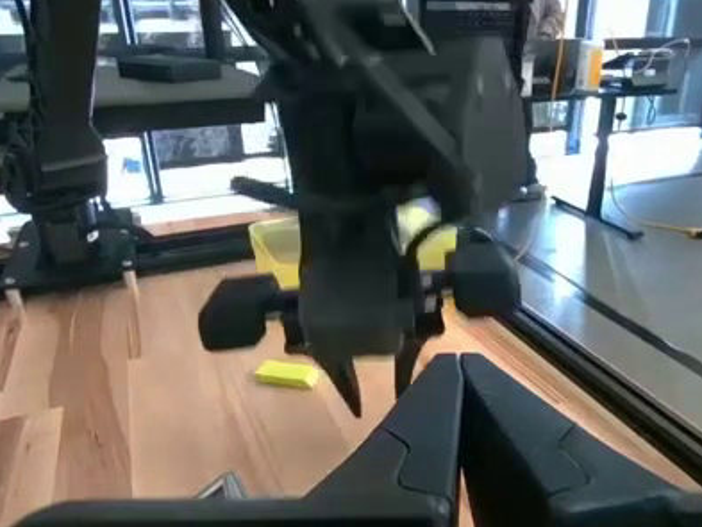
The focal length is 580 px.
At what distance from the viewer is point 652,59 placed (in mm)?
2676

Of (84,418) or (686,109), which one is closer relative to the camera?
(84,418)

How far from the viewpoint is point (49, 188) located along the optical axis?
588 mm

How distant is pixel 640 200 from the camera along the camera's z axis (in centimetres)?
348.1

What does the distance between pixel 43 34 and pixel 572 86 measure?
8.140 feet

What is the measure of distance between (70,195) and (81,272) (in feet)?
0.265

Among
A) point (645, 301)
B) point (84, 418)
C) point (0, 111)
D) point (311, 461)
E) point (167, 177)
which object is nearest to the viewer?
point (311, 461)

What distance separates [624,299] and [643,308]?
3.73 inches

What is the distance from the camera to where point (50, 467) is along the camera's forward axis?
0.388 metres

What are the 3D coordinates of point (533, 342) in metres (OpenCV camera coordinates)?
(0.159, 0.068, 0.489)

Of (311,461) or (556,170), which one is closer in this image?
(311,461)

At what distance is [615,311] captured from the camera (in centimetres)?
226.0

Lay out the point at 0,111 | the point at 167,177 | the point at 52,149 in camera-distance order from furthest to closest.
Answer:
the point at 167,177
the point at 0,111
the point at 52,149

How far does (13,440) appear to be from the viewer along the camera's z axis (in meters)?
0.415

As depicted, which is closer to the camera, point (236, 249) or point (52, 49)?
point (52, 49)

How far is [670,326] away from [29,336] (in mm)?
2217

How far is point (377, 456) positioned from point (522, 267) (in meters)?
2.736

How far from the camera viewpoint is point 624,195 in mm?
3565

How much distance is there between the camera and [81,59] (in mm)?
522

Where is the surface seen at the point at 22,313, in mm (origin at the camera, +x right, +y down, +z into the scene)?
(-315, 49, 591)

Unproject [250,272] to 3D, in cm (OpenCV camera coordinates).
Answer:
(-10.9, 1.0, 66.0)

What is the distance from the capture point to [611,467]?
0.061 meters

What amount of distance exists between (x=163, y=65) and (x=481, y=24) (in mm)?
1531
